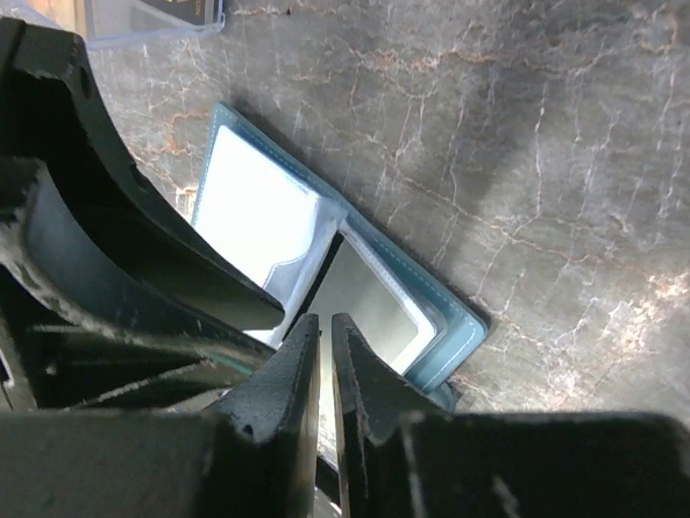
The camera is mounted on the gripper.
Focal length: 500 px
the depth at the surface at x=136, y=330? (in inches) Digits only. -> 4.9
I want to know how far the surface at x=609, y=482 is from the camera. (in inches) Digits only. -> 1.2
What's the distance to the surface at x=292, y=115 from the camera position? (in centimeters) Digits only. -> 21.8
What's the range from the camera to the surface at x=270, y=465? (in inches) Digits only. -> 1.7
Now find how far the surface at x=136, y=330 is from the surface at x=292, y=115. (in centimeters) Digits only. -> 12.7
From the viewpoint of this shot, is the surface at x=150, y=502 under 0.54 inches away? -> no
